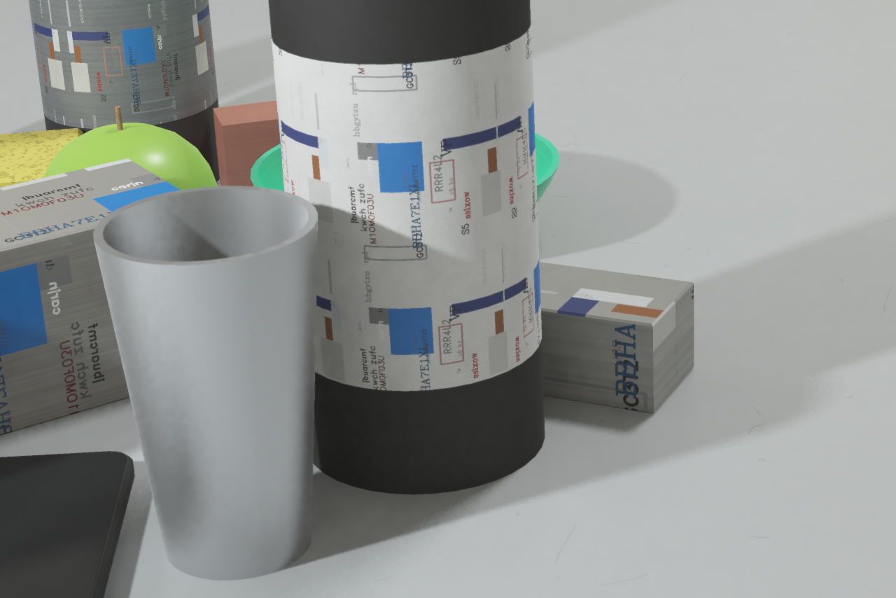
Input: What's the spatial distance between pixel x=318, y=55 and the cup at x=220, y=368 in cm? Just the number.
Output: 10.9
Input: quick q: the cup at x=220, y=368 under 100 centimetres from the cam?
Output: yes
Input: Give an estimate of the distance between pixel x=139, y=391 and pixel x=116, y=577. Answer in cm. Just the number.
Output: 6.8
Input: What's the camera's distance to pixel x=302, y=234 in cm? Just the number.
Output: 61.0
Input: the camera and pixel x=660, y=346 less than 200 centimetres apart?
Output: yes
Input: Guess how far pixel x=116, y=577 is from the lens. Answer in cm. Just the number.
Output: 65.1
